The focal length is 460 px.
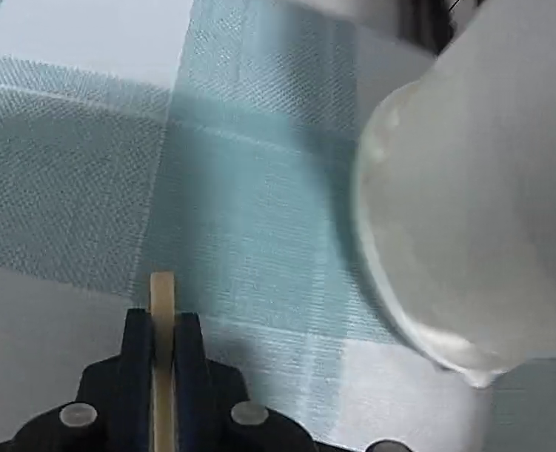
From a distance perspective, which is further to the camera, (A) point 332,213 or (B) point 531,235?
(A) point 332,213

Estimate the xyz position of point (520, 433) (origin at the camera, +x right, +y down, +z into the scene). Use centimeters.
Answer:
(11.6, 9.0, 17.0)

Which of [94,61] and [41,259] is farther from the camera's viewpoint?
[94,61]

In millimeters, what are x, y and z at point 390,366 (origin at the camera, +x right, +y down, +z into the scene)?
(42, 49, 154)

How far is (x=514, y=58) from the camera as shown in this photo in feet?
0.305

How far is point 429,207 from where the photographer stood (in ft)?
0.442

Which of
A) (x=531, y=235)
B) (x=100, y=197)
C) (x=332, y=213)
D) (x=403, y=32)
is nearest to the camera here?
(x=531, y=235)

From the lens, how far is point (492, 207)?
0.112m

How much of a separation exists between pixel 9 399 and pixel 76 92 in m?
0.103

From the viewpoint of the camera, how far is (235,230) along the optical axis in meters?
0.146

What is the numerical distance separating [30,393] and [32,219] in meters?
0.053

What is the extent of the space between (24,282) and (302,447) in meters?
0.093

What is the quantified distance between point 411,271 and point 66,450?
0.119 metres

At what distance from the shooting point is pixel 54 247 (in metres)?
0.123

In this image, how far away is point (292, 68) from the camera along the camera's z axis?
174 millimetres

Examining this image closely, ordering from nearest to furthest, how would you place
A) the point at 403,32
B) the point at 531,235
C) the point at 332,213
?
the point at 531,235
the point at 332,213
the point at 403,32

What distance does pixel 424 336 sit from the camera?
0.154 metres

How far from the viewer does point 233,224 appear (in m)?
0.146

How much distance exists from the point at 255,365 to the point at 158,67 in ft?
0.353

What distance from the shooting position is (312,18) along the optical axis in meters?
0.187

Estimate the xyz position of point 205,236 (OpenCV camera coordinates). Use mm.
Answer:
(-23, 3, 142)

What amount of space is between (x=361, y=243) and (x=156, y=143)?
0.078m
